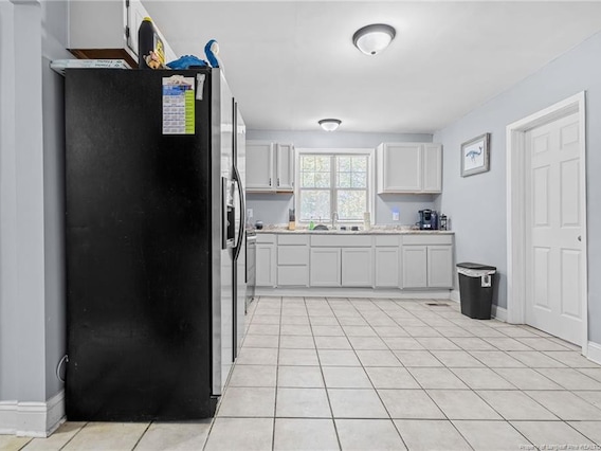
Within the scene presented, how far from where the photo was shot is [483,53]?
3062 mm

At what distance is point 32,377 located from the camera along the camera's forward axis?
5.30 ft

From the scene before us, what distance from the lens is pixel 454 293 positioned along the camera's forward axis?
195 inches

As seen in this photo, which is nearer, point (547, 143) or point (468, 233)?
point (547, 143)

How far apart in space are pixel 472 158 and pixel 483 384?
311 centimetres

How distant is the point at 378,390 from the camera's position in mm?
2139

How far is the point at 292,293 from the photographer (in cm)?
504

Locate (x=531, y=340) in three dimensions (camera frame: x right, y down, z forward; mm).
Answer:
(2097, 1042, 3182)

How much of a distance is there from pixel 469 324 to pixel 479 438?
2240 millimetres

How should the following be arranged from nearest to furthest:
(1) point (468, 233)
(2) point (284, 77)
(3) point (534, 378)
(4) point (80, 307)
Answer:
1. (4) point (80, 307)
2. (3) point (534, 378)
3. (2) point (284, 77)
4. (1) point (468, 233)

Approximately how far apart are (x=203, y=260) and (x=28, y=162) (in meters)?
0.94

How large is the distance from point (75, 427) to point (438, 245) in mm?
4600

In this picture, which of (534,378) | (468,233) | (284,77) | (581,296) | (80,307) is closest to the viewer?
(80,307)

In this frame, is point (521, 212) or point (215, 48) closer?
point (215, 48)

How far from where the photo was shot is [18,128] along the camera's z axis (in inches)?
63.0

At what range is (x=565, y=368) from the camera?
253 cm

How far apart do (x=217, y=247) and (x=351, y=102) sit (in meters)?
3.15

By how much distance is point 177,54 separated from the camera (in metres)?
3.08

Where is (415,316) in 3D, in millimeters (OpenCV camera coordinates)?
(1330, 1050, 4042)

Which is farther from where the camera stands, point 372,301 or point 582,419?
point 372,301

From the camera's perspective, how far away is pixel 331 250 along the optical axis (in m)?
4.99

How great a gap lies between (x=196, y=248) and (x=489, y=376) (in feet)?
6.95

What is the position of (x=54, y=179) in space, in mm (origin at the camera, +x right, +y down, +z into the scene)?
(-1215, -227, 1683)
